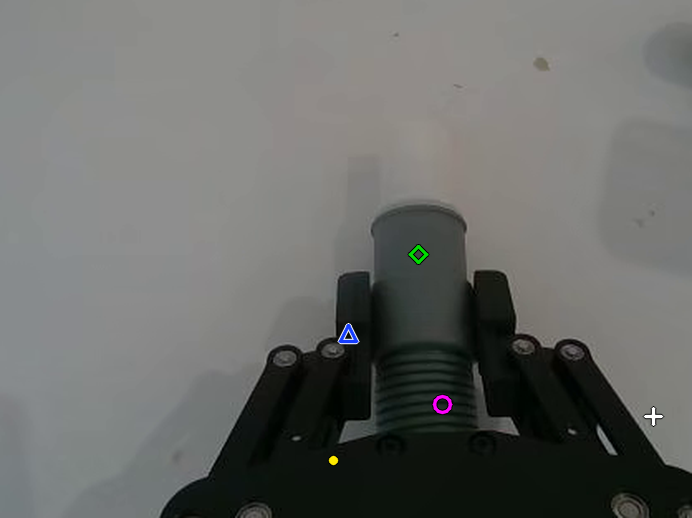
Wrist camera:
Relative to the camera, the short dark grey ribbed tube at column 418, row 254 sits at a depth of 16 cm.
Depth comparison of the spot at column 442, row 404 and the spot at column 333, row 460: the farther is the spot at column 442, row 404.
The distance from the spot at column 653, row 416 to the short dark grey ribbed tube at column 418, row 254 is 7 cm.
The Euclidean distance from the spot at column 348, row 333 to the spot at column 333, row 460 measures 4 cm.
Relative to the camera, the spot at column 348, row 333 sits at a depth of 15 cm.
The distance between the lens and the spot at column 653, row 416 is 16 cm.
